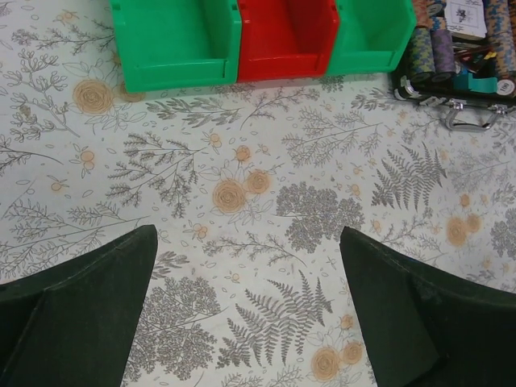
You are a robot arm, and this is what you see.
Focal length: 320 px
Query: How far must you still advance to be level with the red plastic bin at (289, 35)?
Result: 35.6 cm
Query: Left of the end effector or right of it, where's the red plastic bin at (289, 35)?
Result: right
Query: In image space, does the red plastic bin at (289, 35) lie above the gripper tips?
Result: yes
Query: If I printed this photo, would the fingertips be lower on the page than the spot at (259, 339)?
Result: no
